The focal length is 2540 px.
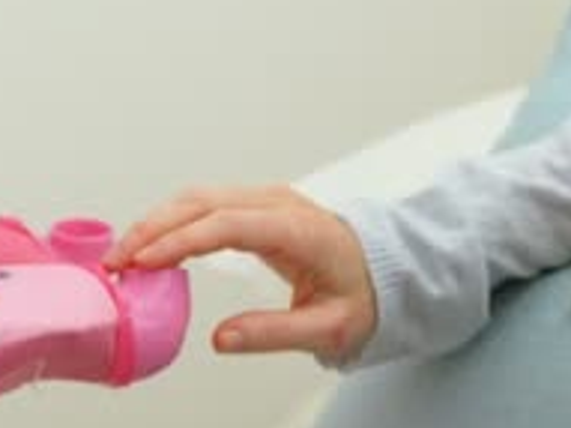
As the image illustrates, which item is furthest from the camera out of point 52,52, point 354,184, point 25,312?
point 52,52

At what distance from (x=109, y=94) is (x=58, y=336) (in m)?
0.92

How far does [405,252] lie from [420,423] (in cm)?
8

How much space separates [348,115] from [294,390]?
0.75 feet

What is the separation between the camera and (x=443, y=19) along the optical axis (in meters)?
2.11

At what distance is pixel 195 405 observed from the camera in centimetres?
205

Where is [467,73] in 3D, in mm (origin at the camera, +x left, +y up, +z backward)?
(-152, 117, -2124)

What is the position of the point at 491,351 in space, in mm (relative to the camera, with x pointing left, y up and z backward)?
(-95, -64, -1172)

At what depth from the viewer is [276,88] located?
6.77ft

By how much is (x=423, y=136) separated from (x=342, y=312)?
0.43 m

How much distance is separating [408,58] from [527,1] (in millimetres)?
120

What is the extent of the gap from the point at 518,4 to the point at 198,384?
0.42 m

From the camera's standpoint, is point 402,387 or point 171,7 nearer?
point 402,387

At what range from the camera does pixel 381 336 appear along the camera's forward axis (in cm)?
116

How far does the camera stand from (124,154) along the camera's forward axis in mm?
2016

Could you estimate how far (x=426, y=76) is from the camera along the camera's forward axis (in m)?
2.11

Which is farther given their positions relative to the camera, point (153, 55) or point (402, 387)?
point (153, 55)

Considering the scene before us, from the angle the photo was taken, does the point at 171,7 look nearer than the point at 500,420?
No

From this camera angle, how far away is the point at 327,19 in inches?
81.4

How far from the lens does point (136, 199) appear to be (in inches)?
79.6

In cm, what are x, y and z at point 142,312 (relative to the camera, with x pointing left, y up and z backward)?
(6, -4, -112)

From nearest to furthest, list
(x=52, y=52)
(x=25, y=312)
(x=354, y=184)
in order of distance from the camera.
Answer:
(x=25, y=312), (x=354, y=184), (x=52, y=52)

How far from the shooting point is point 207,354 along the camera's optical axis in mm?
2049
